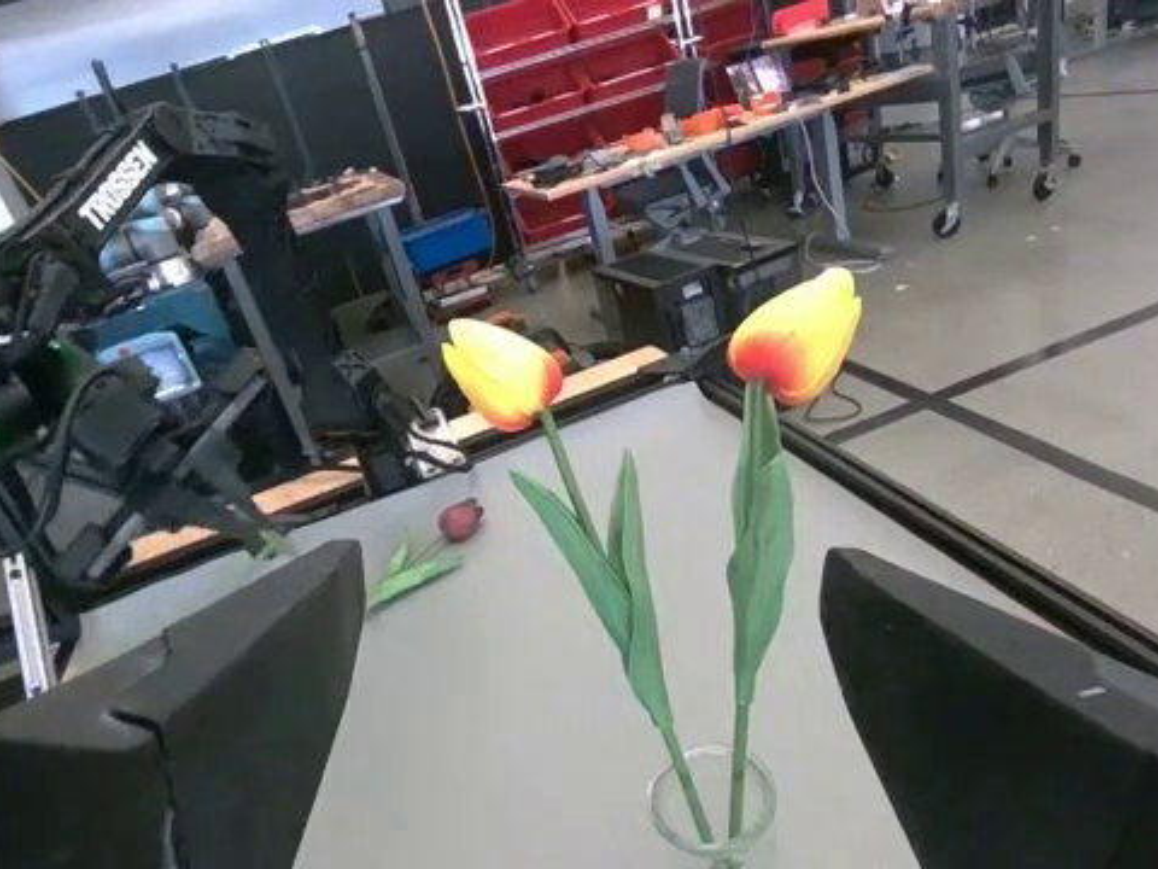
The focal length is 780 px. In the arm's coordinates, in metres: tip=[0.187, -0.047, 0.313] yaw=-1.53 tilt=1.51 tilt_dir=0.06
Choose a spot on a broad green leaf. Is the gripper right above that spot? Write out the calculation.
Broad green leaf: at (589, 566)
Going straight down, the gripper lands: below the picture
Error right in the picture: about -0.019 m
Error up in the picture: about 0.151 m
Picture right, in the arm's axes = (cos(yaw), sin(yaw)) = (cos(-1.53), sin(-1.53)) = (0.041, -0.999)
Picture up, in the arm's axes = (-sin(yaw), cos(yaw)) = (0.999, 0.041)
Move = error right * picture right + error up * picture up = -0.019 * (0.041, -0.999) + 0.151 * (0.999, 0.041) = (0.150, 0.025) m
New position = tip + move = (0.187, -0.047) + (0.150, 0.025) = (0.337, -0.022) m
Length of the move = sqrt(0.150^2 + 0.025^2) = 0.152 m
Lined up (within 0.02 m)? 0.152 >= 0.02, so no
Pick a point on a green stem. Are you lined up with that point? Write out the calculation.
Green stem: at (671, 739)
Going straight down, the gripper lands: below the picture
Error right in the picture: about -0.008 m
Error up in the picture: about 0.131 m
Picture right, in the arm's axes = (cos(yaw), sin(yaw)) = (cos(-1.53), sin(-1.53)) = (0.041, -0.999)
Picture up, in the arm's axes = (-sin(yaw), cos(yaw)) = (0.999, 0.041)
Move = error right * picture right + error up * picture up = -0.008 * (0.041, -0.999) + 0.131 * (0.999, 0.041) = (0.131, 0.013) m
New position = tip + move = (0.187, -0.047) + (0.131, 0.013) = (0.318, -0.034) m
Length of the move = sqrt(0.131^2 + 0.013^2) = 0.132 m
Lined up (within 0.02 m)? 0.132 >= 0.02, so no
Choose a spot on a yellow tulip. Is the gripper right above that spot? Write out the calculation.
Yellow tulip: at (505, 370)
Going straight down, the gripper lands: below the picture
Error right in the picture: about -0.029 m
Error up in the picture: about 0.177 m
Picture right, in the arm's axes = (cos(yaw), sin(yaw)) = (cos(-1.53), sin(-1.53)) = (0.041, -0.999)
Picture up, in the arm's axes = (-sin(yaw), cos(yaw)) = (0.999, 0.041)
Move = error right * picture right + error up * picture up = -0.029 * (0.041, -0.999) + 0.177 * (0.999, 0.041) = (0.176, 0.036) m
New position = tip + move = (0.187, -0.047) + (0.176, 0.036) = (0.363, -0.011) m
Length of the move = sqrt(0.176^2 + 0.036^2) = 0.180 m
Lined up (within 0.02 m)? 0.180 >= 0.02, so no
